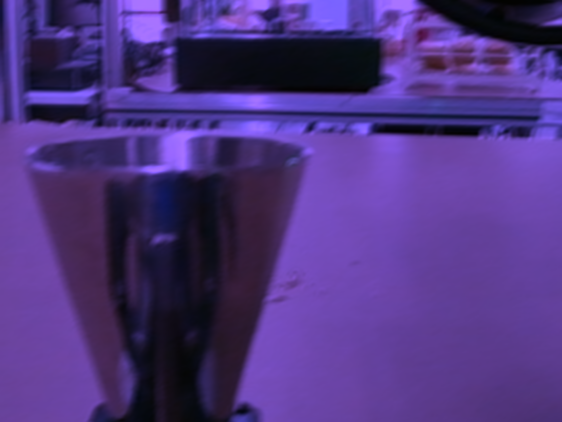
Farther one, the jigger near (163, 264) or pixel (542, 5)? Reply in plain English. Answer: Pixel (542, 5) lies farther out.
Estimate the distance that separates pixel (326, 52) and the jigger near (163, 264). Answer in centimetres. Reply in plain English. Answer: Somewhere around 177 cm.
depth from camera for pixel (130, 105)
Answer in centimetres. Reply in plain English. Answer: 174 cm, roughly.
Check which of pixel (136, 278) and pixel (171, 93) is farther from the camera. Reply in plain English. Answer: Pixel (171, 93) is more distant.
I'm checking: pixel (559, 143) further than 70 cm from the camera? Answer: yes
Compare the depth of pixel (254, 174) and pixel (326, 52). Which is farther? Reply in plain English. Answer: Pixel (326, 52) is the more distant one.
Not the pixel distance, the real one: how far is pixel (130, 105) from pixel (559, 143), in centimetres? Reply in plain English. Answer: Estimated: 94 cm.
